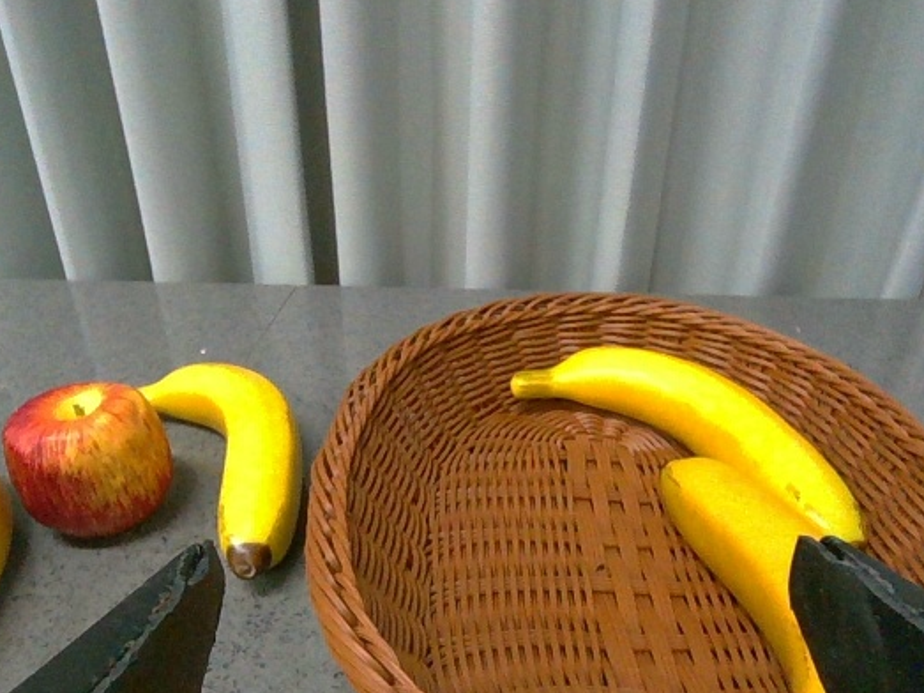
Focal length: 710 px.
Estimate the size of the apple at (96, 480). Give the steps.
Actual span ≈ 7.6 cm
Edges: (65, 386), (114, 534)
Span in the image = √((114 - 65)² + (534 - 386)²) = 156 px
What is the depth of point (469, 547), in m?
0.32
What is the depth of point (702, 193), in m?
0.61
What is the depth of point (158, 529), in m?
0.35
